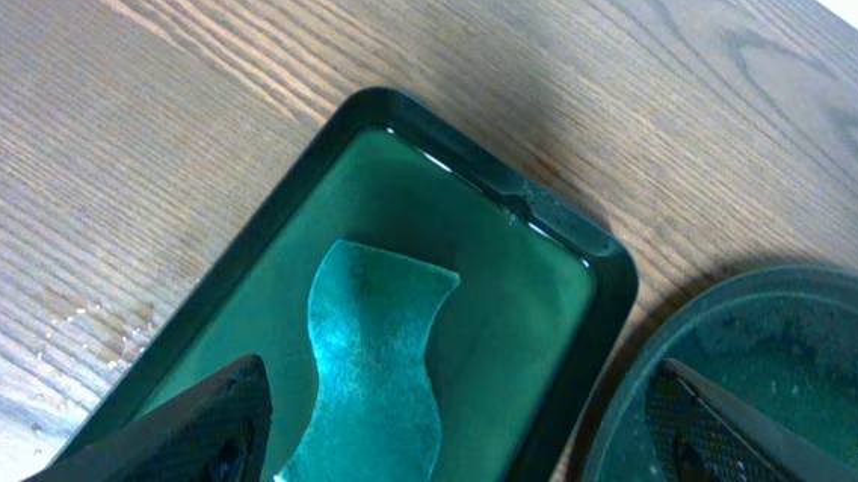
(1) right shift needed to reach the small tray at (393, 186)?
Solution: No.
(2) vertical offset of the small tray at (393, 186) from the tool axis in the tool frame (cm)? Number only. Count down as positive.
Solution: 4.1
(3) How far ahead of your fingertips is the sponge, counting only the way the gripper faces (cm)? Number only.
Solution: 12.6
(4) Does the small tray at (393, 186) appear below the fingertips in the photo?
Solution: No.
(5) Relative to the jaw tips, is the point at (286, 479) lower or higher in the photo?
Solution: Lower.
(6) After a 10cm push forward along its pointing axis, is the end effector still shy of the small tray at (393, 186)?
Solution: Yes.
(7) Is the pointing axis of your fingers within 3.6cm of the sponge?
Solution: No.
